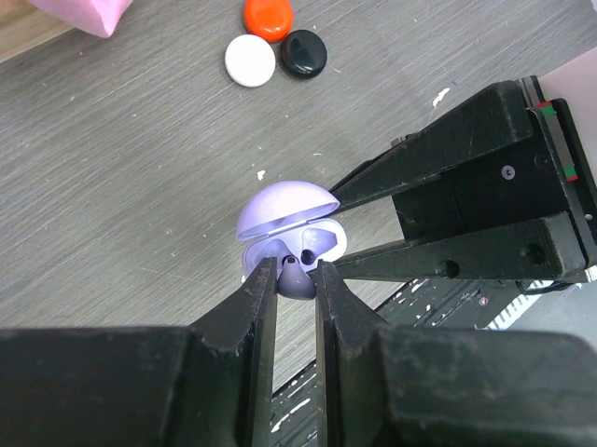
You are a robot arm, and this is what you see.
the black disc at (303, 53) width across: 5 centimetres
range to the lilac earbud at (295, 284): 15 centimetres
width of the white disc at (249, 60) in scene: 5 centimetres
